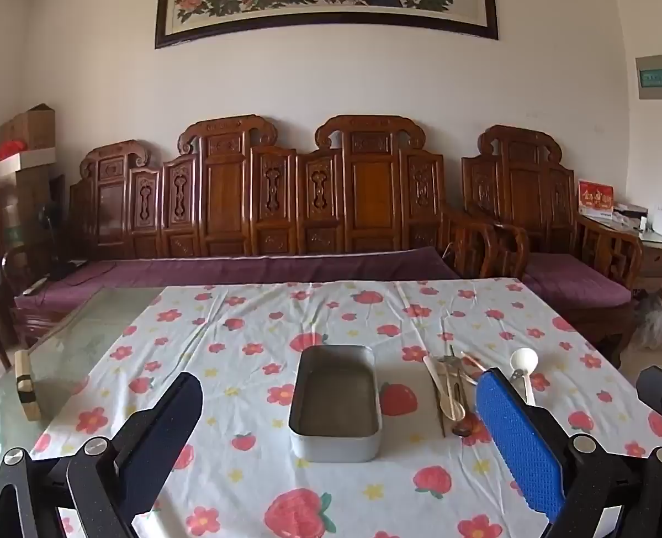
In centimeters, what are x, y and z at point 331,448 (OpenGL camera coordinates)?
(-0.1, -22.4, -38.3)

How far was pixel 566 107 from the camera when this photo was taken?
1412 millimetres

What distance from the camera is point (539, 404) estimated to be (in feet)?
1.494

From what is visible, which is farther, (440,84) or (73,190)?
(73,190)

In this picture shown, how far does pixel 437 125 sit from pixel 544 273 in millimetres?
865

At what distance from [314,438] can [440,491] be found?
17.3cm

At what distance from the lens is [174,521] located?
28.9 cm

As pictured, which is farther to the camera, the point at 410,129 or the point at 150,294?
the point at 410,129

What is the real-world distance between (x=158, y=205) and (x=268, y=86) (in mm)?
808

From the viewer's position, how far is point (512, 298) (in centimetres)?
82.9

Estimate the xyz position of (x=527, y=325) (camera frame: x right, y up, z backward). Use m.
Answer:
(0.462, -0.130, -0.697)

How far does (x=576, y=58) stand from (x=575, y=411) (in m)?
1.995

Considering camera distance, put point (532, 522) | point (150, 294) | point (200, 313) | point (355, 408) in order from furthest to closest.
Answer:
point (150, 294), point (200, 313), point (355, 408), point (532, 522)

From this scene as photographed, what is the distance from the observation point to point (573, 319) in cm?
101.3

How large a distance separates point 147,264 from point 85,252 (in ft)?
1.801

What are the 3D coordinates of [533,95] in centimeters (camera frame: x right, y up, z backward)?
(107.6, 94.4, -141.5)

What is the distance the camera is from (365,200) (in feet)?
5.078

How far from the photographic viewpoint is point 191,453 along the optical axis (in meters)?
0.399

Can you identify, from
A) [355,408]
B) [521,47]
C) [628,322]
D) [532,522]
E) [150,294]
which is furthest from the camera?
[521,47]

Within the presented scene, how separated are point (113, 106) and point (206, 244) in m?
1.023

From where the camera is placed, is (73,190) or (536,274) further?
(73,190)

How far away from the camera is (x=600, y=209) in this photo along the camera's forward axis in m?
1.468

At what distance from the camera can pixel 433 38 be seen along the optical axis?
135.8 cm
